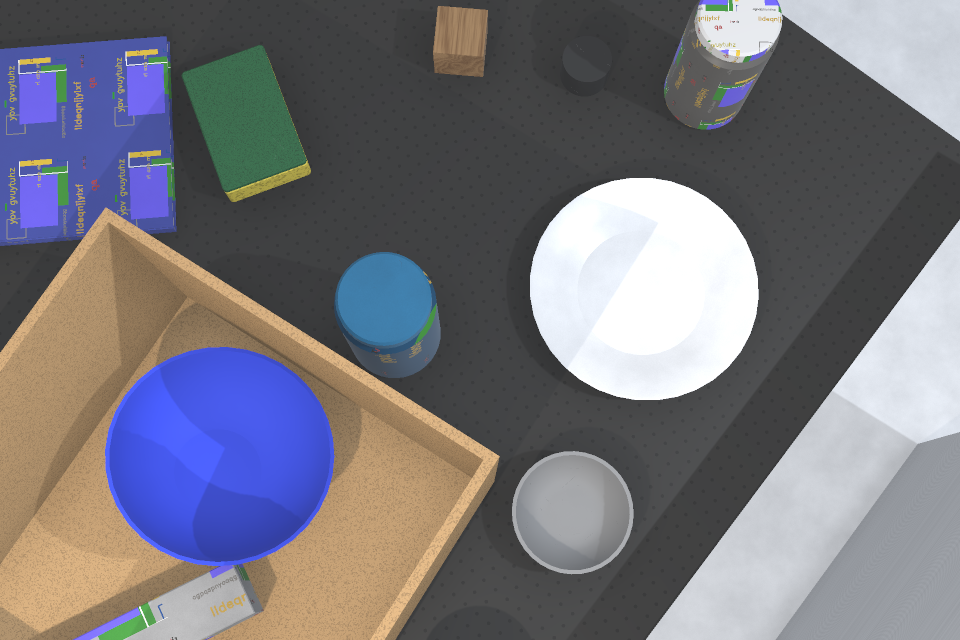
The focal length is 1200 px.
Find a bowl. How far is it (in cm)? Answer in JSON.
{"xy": [219, 456], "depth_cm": 94.6}
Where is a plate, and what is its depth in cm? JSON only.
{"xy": [644, 289], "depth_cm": 98.6}
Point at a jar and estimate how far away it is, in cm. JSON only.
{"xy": [720, 59], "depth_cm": 88.9}
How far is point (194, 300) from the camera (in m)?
0.973
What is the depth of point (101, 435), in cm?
96.1
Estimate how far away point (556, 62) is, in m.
1.031
